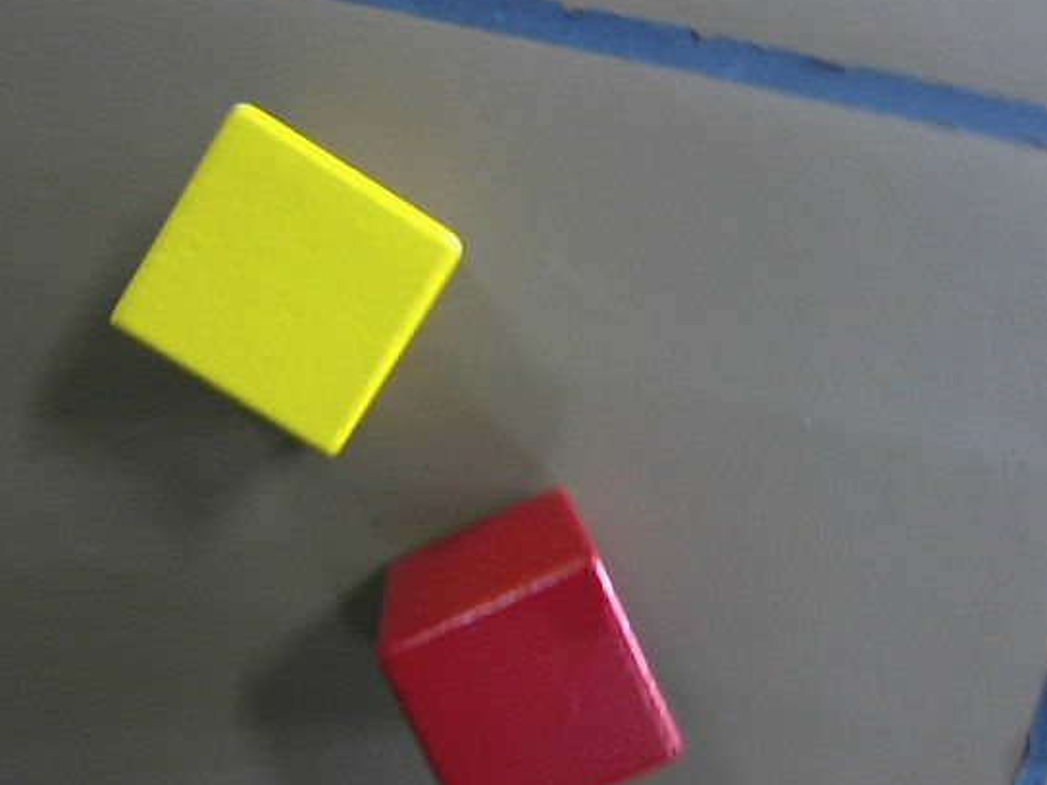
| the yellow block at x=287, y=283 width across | 5.0 cm |
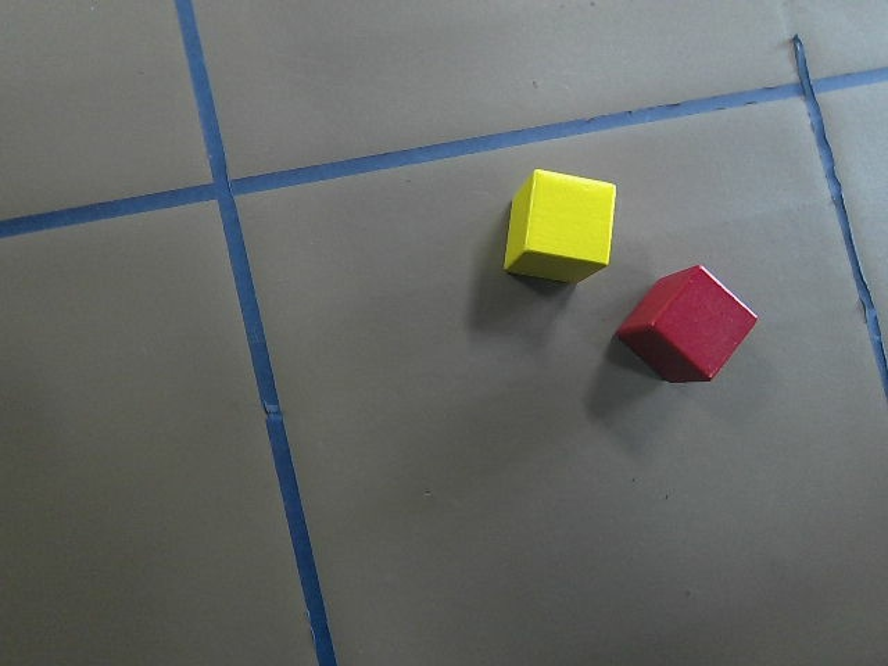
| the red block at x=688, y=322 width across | 6.3 cm |
